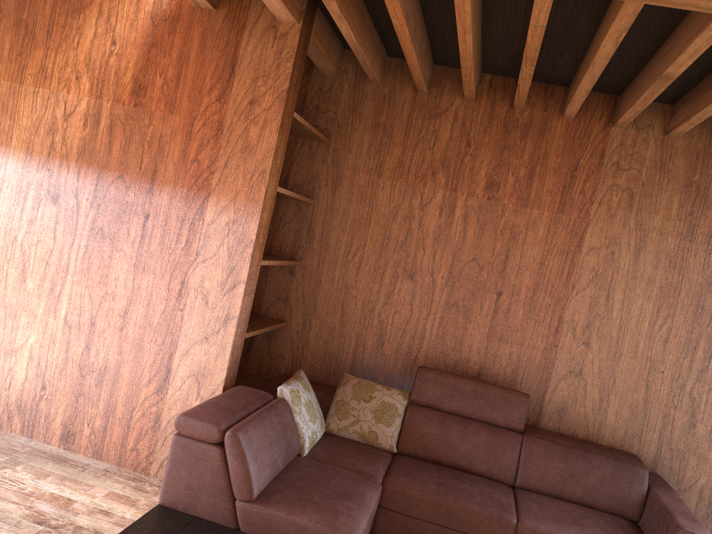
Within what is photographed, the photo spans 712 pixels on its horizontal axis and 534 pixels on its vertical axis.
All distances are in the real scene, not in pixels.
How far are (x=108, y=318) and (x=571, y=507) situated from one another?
8.11 ft

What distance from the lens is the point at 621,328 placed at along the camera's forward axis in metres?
3.43

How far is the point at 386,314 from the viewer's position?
3673 mm

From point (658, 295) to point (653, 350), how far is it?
300mm

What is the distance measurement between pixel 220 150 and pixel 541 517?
2.28 metres

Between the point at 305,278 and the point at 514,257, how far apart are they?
1249 millimetres

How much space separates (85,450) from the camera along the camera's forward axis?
10.2 ft

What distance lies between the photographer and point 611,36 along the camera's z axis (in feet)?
7.34

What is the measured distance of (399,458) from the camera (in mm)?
3204

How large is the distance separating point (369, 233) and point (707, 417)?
2128 mm

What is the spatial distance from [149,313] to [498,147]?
2107 millimetres

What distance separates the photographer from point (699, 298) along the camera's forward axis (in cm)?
335

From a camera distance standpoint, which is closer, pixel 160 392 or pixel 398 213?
pixel 160 392

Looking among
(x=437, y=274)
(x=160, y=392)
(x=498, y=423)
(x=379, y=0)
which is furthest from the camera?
(x=437, y=274)

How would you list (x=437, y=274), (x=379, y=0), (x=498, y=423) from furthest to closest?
1. (x=437, y=274)
2. (x=498, y=423)
3. (x=379, y=0)

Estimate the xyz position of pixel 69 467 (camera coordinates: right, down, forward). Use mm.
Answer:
(-1419, 944, 2953)

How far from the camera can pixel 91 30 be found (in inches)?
121

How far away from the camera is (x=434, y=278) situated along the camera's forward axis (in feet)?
11.9

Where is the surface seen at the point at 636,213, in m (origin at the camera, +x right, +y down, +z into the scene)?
(1.50, -0.32, 3.41)

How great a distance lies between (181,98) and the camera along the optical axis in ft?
9.84

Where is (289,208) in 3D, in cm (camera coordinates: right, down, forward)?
(-47, -38, 378)

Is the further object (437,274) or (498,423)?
(437,274)

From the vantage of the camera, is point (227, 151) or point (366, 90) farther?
point (366, 90)
